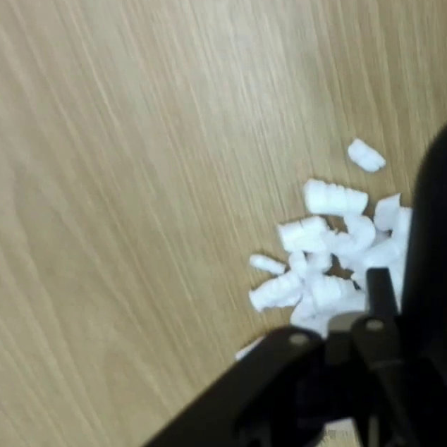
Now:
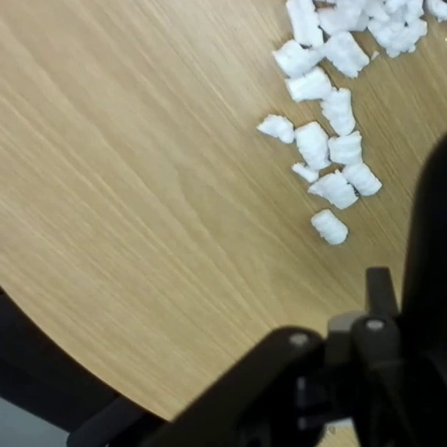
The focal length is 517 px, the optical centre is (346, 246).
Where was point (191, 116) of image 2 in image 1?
[56, 111]
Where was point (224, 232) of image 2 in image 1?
[57, 275]
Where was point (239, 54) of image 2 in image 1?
[148, 57]
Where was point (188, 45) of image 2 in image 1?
[81, 17]
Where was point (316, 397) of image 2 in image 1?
on the gripper
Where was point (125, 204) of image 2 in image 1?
out of view
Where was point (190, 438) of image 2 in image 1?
on the gripper
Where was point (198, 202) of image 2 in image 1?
[32, 225]
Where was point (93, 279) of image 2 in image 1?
out of view
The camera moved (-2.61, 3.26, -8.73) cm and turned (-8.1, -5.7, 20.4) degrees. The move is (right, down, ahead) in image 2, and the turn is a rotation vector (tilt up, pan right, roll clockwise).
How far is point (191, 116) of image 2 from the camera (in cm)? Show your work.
Match in image 1: (56, 111)
Lens distortion: small
Without the rotation = (56, 111) rotated by (8.1, 5.7, -20.4) degrees = (71, 141)
Disparity in x = 71 - 191 = -120 px
Pixels from centre = 71 - 346 = -275 px
Depth = (focal length * move right - pixels from centre * move ahead) / disparity = (517 * (-2.61) - (-275) * (-8.73)) / (-120) = (-1349.37 - 2400.75) / (-120) = -3750.12 / (-120) = 31.3 cm
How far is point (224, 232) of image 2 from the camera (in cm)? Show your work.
Match in image 1: (57, 275)
Lens distortion: small
Without the rotation = (57, 275) rotated by (8.1, 5.7, -20.4) degrees = (137, 288)
Disparity in x = 137 - 224 = -87 px
Pixels from centre = 137 - 346 = -209 px
Depth = (focal length * move right - pixels from centre * move ahead) / disparity = (517 * (-2.61) - (-209) * (-8.73)) / (-87) = (-1349.37 - 1824.57) / (-87) = -3173.94 / (-87) = 36.5 cm
